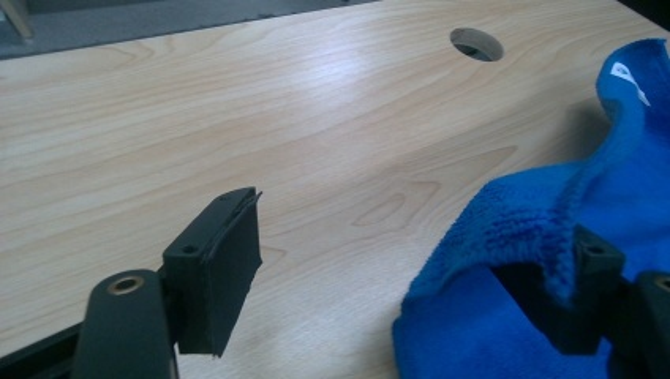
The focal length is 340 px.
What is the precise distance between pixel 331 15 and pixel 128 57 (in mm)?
161

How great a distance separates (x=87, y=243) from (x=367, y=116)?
169 millimetres

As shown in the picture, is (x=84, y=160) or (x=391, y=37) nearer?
(x=84, y=160)

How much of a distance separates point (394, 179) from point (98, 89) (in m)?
0.186

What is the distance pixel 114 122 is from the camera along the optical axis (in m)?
0.193

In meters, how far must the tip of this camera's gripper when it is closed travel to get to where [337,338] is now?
0.068

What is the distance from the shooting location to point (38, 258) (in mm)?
147

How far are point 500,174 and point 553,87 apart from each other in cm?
12.5

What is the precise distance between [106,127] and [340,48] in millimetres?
170

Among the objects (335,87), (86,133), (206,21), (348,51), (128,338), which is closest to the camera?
(128,338)

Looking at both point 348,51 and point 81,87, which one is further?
point 348,51

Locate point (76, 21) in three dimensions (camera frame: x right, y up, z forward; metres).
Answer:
(-0.849, 0.554, 1.121)

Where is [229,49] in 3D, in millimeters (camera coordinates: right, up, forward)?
(-74, 100, 244)

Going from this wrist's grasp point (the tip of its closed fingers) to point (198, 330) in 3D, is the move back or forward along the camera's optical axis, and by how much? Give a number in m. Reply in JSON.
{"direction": "back", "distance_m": 0.041}

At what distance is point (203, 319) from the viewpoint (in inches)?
2.77

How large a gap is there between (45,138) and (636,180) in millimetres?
340

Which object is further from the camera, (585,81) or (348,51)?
(585,81)

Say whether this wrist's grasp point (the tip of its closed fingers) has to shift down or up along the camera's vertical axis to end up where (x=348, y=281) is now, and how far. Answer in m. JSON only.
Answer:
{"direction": "down", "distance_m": 0.037}

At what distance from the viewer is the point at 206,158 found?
0.189 metres

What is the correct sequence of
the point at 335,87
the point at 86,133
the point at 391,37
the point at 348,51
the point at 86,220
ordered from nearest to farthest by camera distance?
the point at 86,220
the point at 86,133
the point at 335,87
the point at 348,51
the point at 391,37

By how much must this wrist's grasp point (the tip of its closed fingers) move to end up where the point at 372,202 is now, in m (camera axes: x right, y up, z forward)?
(0.010, -0.001, 0.076)

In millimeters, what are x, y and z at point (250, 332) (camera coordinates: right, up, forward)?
(-35, -60, 143)

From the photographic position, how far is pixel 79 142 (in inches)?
7.18

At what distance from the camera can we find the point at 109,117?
195mm

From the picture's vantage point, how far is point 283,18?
0.910ft

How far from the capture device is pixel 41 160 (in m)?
0.173

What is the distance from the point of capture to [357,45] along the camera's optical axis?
0.271 metres
